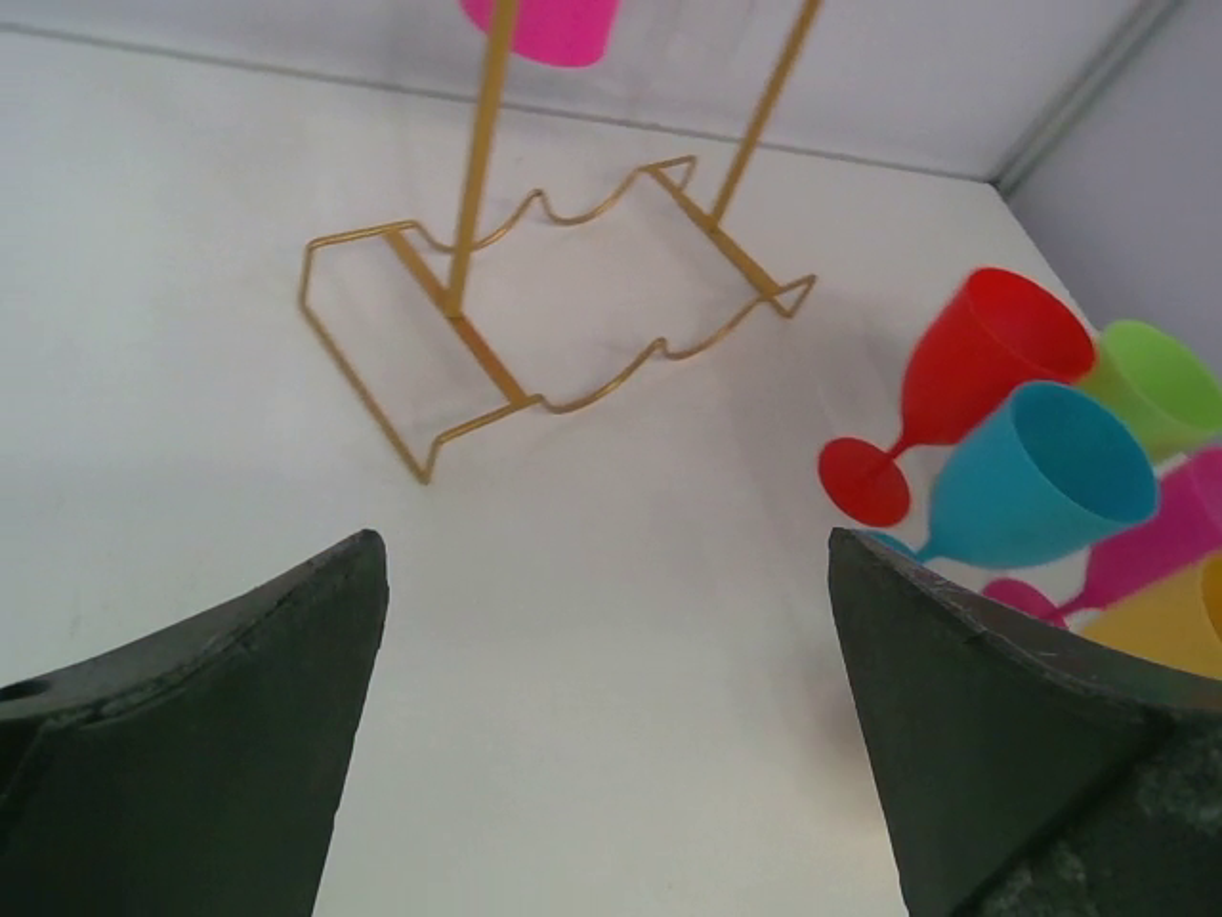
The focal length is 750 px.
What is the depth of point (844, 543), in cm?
14.2
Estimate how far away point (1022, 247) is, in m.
0.814
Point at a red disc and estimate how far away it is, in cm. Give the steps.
Pixel: (863, 482)
Edges: (826, 445), (901, 519)
Span in the image = √((901 - 826)² + (519 - 445)²) = 105 px
True span ≈ 7.3 cm
Depth = focal length × true span / span in the image = 750 × 7.3 / 105 = 52.1 cm
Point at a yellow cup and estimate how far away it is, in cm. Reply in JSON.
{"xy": [1169, 621], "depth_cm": 27.3}
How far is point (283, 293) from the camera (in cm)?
46.1
